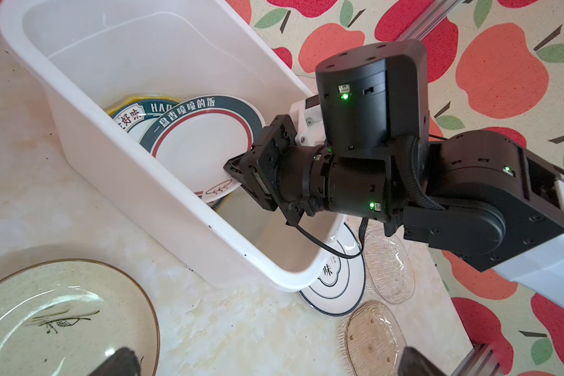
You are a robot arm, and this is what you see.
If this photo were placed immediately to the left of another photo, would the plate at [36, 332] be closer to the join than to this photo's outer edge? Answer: No.
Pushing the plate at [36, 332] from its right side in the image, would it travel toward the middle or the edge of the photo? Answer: The edge.
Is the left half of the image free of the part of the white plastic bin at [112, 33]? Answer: No.
